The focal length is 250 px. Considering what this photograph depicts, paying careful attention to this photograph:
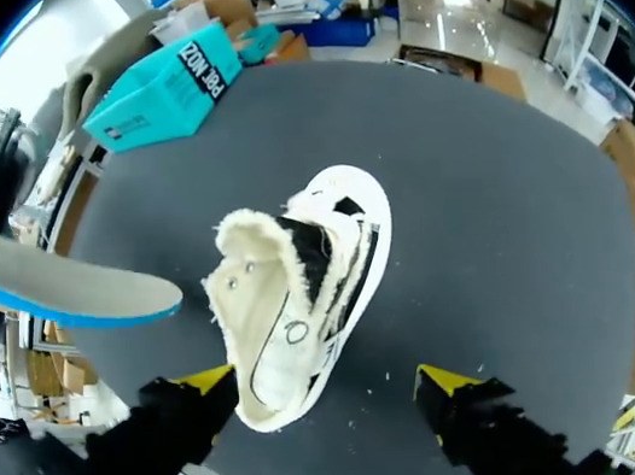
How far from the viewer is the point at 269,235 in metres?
0.132

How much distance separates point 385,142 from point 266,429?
0.345 meters

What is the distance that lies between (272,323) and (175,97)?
0.397 m

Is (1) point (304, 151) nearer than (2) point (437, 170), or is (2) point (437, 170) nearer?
(2) point (437, 170)

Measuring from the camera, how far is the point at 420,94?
0.329m

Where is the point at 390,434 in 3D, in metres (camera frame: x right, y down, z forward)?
(0.071, 0.189, 0.183)

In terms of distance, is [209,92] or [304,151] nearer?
[304,151]

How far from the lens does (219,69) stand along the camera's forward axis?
403 mm

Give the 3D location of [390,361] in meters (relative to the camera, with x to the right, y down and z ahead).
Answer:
(0.070, 0.116, 0.212)

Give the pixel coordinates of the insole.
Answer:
(56, 285)

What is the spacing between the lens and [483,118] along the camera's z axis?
0.292 meters

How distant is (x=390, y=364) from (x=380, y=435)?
0.077 m

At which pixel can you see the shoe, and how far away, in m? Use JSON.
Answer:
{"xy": [302, 289], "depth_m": 0.128}

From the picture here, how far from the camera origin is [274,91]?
1.314 feet

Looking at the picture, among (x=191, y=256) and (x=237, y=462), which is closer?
(x=237, y=462)

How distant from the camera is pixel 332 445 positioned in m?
0.190

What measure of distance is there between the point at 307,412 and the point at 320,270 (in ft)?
0.534

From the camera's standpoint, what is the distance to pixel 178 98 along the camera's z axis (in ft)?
1.113

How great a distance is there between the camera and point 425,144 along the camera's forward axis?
11.45 inches
